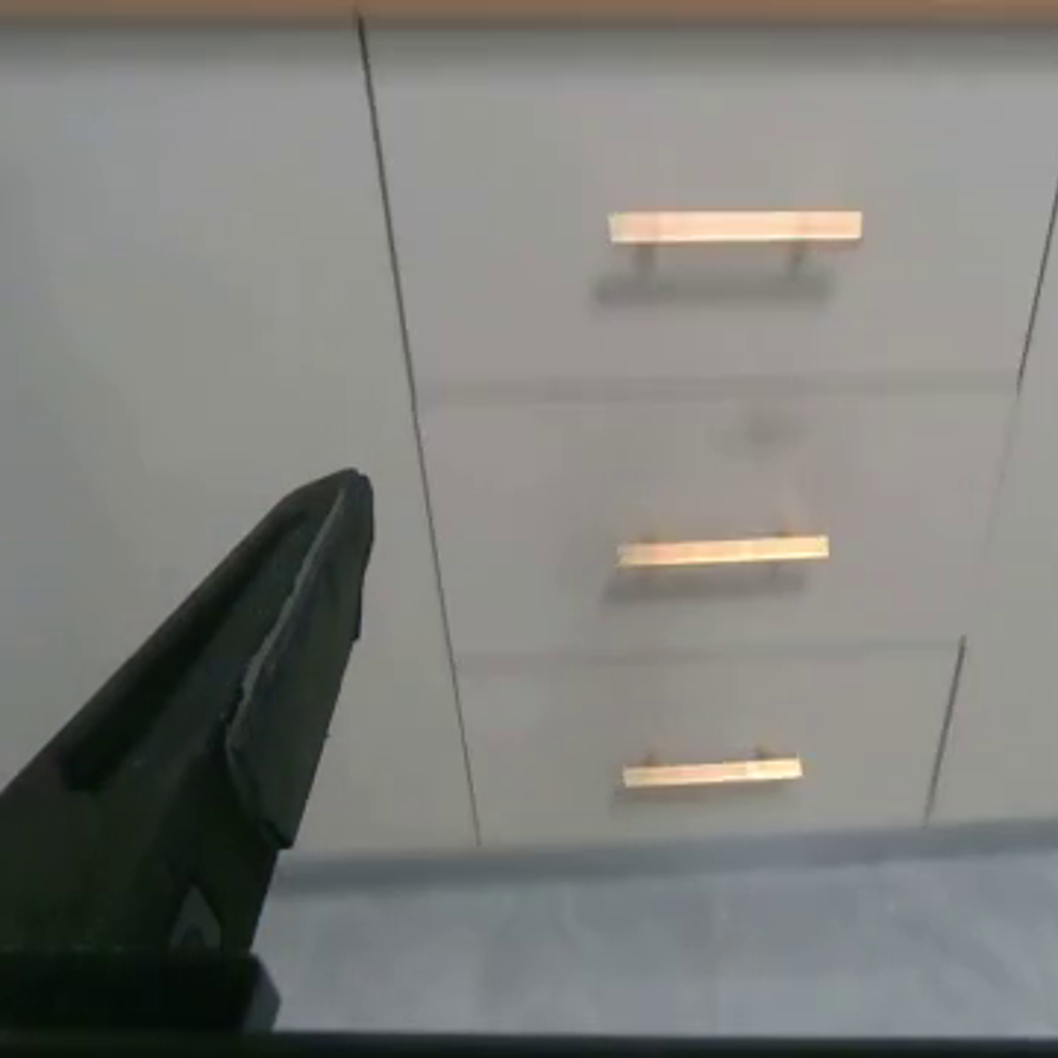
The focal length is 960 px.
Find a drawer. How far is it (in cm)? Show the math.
Location: (553, 127)
Edges: (392, 205), (1050, 205)
Size in the image = 1050 - 392 = 658 px
True size ≈ 39.5 cm
Depth = focal length · true size / size in the image = 960 · 39.5 / 658 = 57.6 cm
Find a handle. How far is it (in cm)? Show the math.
Location: (639, 230)
Edges: (609, 229), (859, 229)
Size in the image = 859 - 609 = 250 px
True size ≈ 15.1 cm
Depth = focal length · true size / size in the image = 960 · 15.1 / 250 = 58.0 cm
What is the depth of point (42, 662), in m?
0.70
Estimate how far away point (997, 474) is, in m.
0.69
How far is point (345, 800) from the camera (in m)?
0.83
